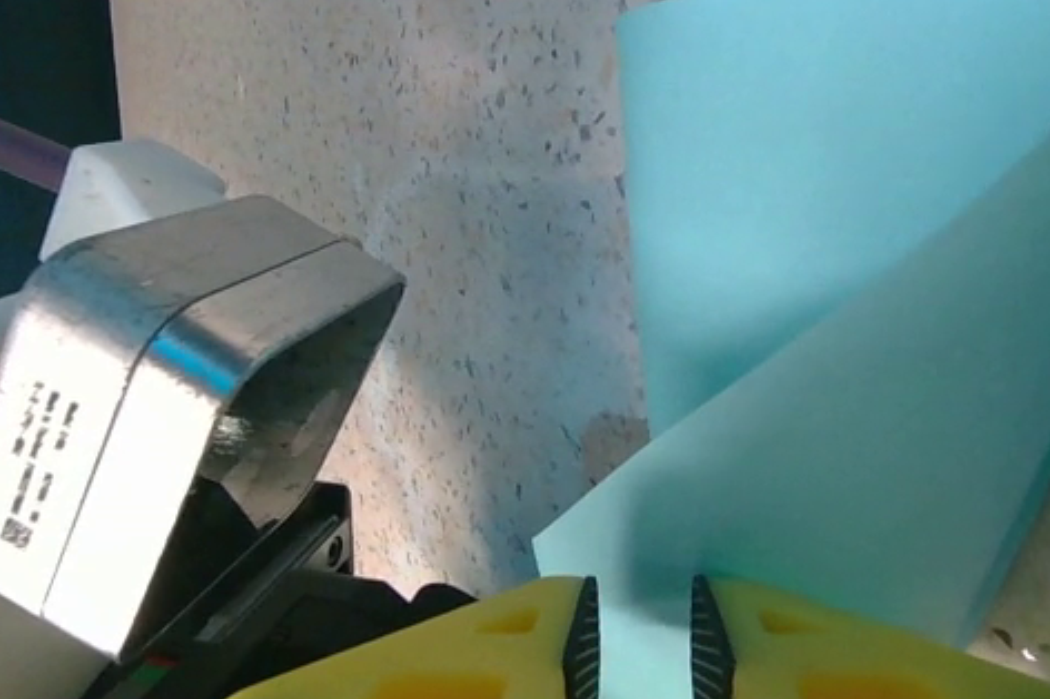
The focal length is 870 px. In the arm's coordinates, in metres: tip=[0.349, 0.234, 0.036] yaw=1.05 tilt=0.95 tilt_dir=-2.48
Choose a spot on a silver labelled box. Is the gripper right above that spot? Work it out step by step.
Silver labelled box: pixel (165, 399)
Where the gripper would land: (737, 583)
Gap right in the picture ≈ -0.020 m
Gap up in the picture ≈ 0.027 m
Picture right, in the arm's axes = (cos(yaw), sin(yaw)) = (cos(1.05), sin(1.05)) = (0.498, 0.867)
Picture up, in the arm's axes = (-sin(yaw), cos(yaw)) = (-0.867, 0.498)
Move = gap right × picture right + gap up × picture up = -0.020 × (0.498, 0.867) + 0.027 × (-0.867, 0.498) = (-0.033, -0.004) m
New position = tip + move = (0.349, 0.234) + (-0.033, -0.004) = (0.316, 0.230) m
Distance to move = √((-0.033)² + (-0.004)²) = 0.033 m
Lined up (within 0.02 m)? 0.033 ≥ 0.02, so no
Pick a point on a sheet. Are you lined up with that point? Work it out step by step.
Sheet: pixel (919, 332)
Where the gripper would land: (737, 583)
Gap right in the picture ≈ 0.018 m
Gap up in the picture ≈ 0.031 m
Picture right, in the arm's axes = (cos(yaw), sin(yaw)) = (cos(1.05), sin(1.05)) = (0.498, 0.867)
Picture up, in the arm's axes = (-sin(yaw), cos(yaw)) = (-0.867, 0.498)
Move = gap right × picture right + gap up × picture up = 0.018 × (0.498, 0.867) + 0.031 × (-0.867, 0.498) = (-0.018, 0.031) m
New position = tip + move = (0.349, 0.234) + (-0.018, 0.031) = (0.331, 0.265) m
Distance to move = √((-0.018)² + 0.031²) = 0.036 m
Lined up (within 0.02 m)? 0.036 ≥ 0.02, so no
